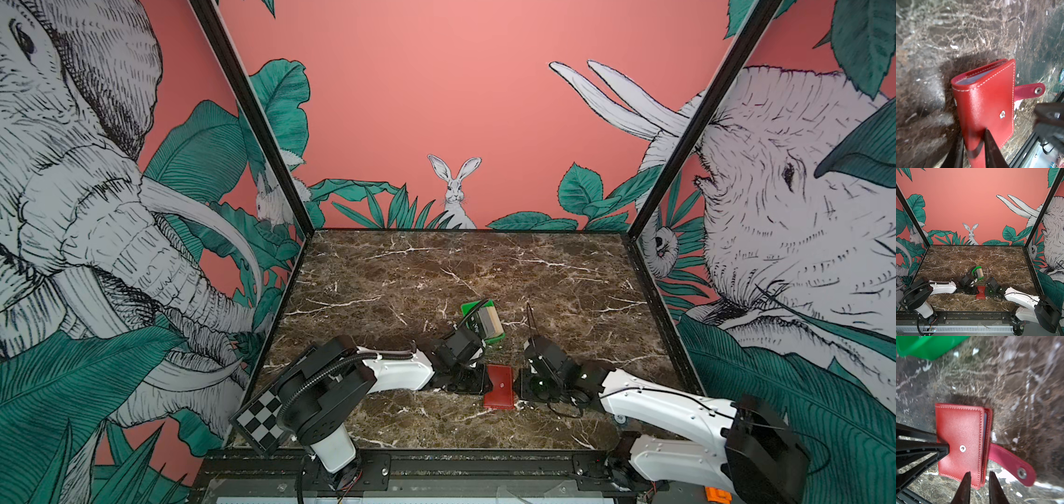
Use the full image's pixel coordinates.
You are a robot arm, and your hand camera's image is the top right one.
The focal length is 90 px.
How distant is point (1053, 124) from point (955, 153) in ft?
0.30

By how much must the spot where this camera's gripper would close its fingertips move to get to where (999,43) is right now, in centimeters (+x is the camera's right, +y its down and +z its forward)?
(2.9, -9.0, 1.1)

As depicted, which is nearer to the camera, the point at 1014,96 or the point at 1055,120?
the point at 1055,120

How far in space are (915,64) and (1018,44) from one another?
12.3 centimetres

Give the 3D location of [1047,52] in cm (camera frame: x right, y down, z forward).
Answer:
(13.5, -6.0, 19.8)

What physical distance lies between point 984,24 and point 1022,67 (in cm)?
9.0

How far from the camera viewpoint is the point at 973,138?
82 millimetres

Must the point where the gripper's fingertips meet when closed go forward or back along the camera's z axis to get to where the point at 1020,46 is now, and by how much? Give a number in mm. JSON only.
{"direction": "forward", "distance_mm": 38}

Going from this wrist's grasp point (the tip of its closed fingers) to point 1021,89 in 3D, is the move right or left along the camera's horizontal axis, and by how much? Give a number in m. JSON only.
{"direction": "right", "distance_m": 0.059}

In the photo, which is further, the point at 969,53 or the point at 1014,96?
the point at 1014,96

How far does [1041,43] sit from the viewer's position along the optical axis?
173mm

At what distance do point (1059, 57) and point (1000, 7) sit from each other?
0.796 feet

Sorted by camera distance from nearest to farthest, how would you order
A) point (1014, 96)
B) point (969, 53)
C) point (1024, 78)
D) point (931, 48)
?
point (931, 48), point (969, 53), point (1014, 96), point (1024, 78)

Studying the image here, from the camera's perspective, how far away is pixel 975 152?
8.8cm

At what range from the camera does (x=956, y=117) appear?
3.50 inches

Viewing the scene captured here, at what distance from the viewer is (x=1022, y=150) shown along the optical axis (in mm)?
216

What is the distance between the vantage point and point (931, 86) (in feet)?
0.22

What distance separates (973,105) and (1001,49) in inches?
2.85

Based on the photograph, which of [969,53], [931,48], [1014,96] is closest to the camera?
[931,48]

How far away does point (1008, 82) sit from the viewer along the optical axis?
0.10 metres

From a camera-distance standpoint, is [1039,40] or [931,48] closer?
[931,48]

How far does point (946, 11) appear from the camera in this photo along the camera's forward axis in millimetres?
64

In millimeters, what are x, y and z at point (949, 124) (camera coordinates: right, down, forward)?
(-28, 35, 86)

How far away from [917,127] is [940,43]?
0.06 m

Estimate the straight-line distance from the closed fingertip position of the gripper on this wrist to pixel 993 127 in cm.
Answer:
2.3

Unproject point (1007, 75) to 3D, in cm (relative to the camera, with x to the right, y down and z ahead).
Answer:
(2.7, -0.8, 9.6)

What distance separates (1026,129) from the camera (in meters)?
0.21
